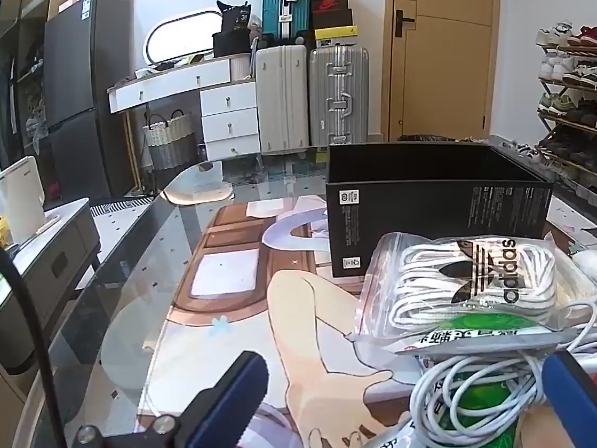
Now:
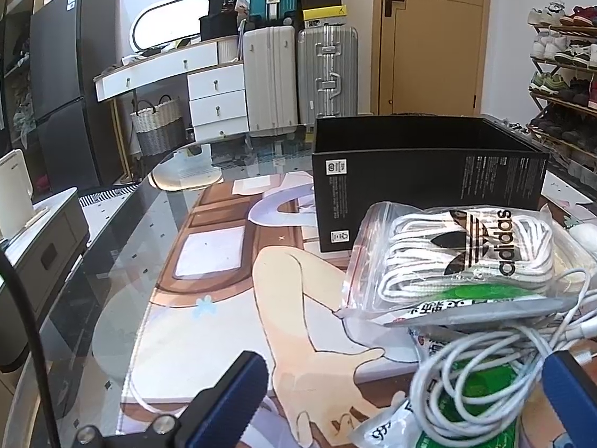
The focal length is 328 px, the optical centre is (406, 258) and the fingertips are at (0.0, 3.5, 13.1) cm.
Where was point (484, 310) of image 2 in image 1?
[490, 342]
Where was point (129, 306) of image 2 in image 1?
[137, 318]
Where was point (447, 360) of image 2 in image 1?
[447, 374]
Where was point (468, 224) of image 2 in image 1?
[474, 253]
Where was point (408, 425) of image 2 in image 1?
[413, 441]
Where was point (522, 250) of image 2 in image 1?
[526, 278]
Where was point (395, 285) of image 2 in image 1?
[405, 313]
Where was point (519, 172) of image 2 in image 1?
[524, 202]
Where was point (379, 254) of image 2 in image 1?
[390, 283]
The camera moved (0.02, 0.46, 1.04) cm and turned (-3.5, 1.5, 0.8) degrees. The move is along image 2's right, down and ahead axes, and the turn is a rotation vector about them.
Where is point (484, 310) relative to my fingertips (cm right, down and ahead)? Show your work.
In image 1: (490, 342)
Lens distortion: small
Corrected for the turn = (490, 342) rotated by (3.5, -1.5, -0.8) degrees = (481, 319)
Shift in y = 319 - 310 = 9 px, too small to triangulate
Estimated depth ≈ 13.3 cm
Right of the camera ≈ 3.3 cm
Down from the camera ≈ 2.2 cm
From the fingertips = (right, down, depth) - fingertips = (3.3, 2.2, 13.3) - (0.0, 3.5, 13.1) = (3.3, -1.3, 0.2) cm
Would the fingertips close on that exact spot? maybe
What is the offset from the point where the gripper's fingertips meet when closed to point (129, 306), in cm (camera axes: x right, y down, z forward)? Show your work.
In image 1: (137, 318)
Lens distortion: too large to triangulate
Estimated depth ≈ 16.7 cm
Right of the camera ≈ -19.4 cm
Down from the camera ≈ 3.4 cm
From the fingertips = (right, down, depth) - fingertips = (-19.4, 3.4, 16.7) - (0.0, 3.5, 13.1) = (-19.4, -0.1, 3.6) cm
Would the fingertips close on that exact spot? no
